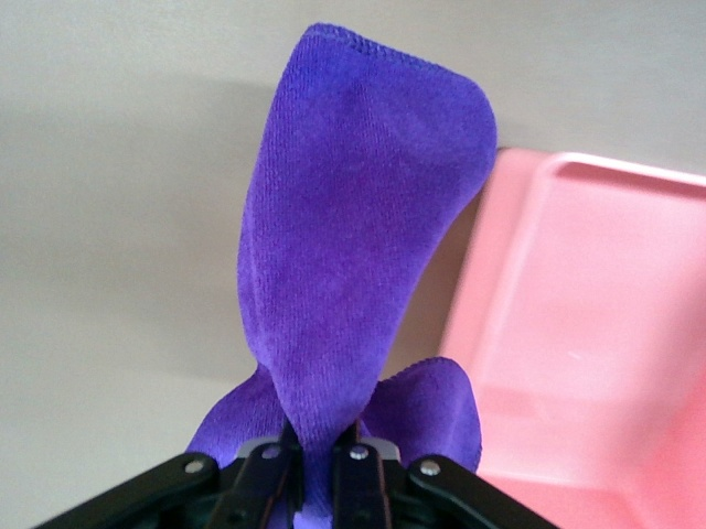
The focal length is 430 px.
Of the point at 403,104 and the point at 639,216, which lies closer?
the point at 403,104

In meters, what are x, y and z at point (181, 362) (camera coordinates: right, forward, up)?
(-0.149, 0.363, -0.082)

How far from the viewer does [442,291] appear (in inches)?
13.06

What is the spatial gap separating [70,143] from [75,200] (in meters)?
0.04

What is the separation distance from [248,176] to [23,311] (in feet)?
0.74

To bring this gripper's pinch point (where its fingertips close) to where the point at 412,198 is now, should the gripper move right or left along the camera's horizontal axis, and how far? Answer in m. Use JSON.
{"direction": "right", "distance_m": 0.031}

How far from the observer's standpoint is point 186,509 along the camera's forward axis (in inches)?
4.07

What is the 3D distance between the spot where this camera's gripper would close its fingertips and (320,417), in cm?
3.9

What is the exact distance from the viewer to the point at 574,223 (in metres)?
0.31

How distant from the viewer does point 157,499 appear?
0.320 feet

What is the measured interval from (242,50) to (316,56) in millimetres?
147

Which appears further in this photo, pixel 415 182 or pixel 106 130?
pixel 106 130

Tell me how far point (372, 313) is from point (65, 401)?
1.226ft

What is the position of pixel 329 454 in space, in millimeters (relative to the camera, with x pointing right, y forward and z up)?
(-8, 126, -56)

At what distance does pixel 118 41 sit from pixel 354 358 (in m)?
0.27

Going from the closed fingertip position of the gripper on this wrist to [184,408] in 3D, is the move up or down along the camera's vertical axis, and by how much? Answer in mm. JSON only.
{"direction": "down", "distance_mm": 68}

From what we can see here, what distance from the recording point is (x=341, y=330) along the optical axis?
138 mm

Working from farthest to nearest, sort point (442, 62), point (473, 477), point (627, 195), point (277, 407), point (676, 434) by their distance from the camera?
1. point (676, 434)
2. point (627, 195)
3. point (442, 62)
4. point (277, 407)
5. point (473, 477)

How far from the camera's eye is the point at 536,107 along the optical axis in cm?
28.1

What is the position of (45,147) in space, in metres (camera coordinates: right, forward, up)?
(-0.216, 0.295, 0.083)

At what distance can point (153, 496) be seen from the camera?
0.322 feet

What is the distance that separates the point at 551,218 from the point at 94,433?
0.44 meters

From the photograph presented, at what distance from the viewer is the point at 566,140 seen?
0.947 ft

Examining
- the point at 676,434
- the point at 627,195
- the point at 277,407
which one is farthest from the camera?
the point at 676,434

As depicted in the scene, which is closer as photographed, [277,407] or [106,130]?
[277,407]

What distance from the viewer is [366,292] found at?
142 mm

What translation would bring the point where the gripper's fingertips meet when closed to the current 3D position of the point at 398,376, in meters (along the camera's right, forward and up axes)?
(0.028, 0.011, 0.015)
